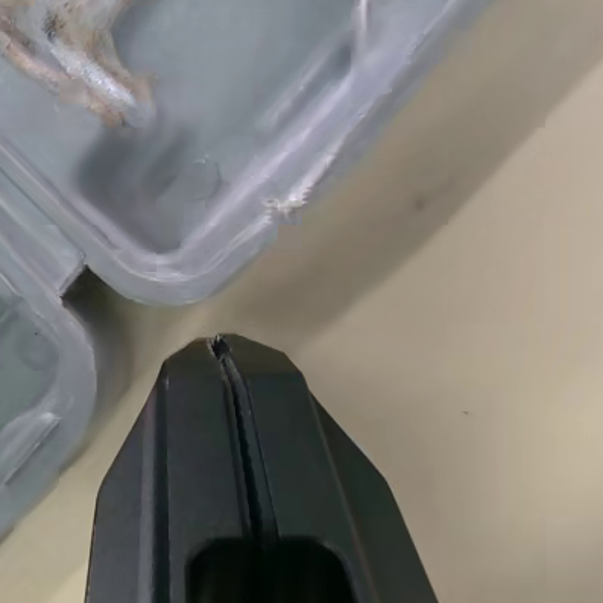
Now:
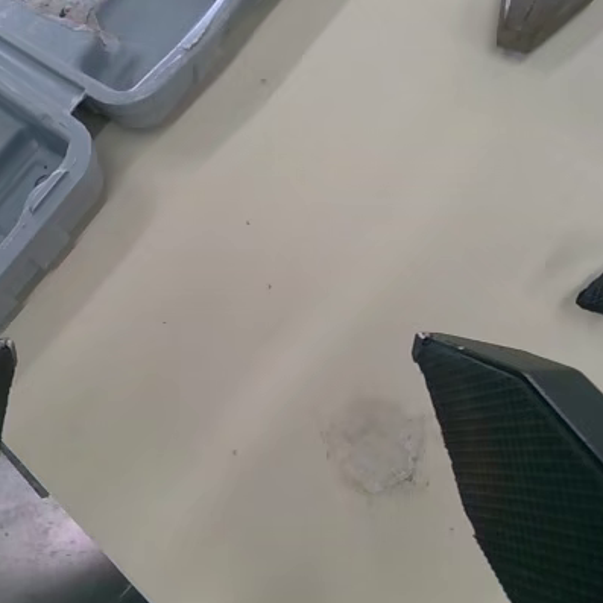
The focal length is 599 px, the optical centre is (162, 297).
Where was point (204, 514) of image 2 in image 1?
out of view
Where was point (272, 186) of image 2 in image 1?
[412, 444]
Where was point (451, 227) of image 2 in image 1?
out of view
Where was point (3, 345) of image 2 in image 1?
on the gripper
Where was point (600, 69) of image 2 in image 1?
out of view
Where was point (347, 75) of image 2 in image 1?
[594, 239]
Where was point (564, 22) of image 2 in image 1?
out of view
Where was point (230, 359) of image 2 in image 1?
out of view
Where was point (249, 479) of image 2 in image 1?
out of view
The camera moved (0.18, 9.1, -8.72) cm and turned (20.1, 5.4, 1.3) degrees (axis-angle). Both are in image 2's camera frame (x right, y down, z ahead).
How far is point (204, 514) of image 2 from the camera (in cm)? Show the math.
In image 1: out of view, so can't triangulate
Depth by eye ≈ 15.3 cm
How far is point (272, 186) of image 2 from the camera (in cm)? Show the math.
In image 1: (412, 444)
Lens distortion: small
Without the rotation = (412, 444) rotated by (-20.1, -5.4, -1.3) degrees = (388, 682)
Shift in y = 682 − 186 = 496 px
Pixels from centre = 682 − 297 = 385 px
Depth = (focal length × move down − pixels from centre × move ahead) / shift = (599 × 9.1 − 385 × (-8.72)) / 496 = (5450.9 − (-3357.2)) / 496 = 8808.1 / 496 = 17.8 cm
